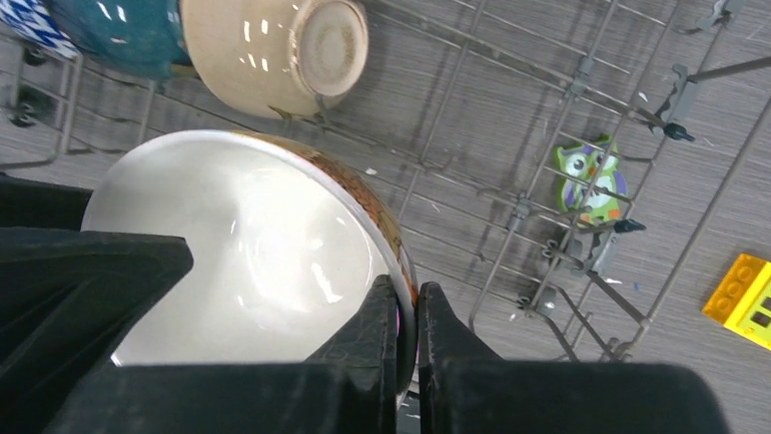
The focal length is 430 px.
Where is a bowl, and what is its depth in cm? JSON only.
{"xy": [275, 42], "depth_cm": 23.8}
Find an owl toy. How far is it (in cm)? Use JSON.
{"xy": [579, 157], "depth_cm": 35.3}
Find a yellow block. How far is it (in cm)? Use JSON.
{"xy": [770, 306], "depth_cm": 35.8}
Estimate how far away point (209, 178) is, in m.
0.15
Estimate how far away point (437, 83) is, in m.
0.36
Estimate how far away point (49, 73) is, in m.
0.37
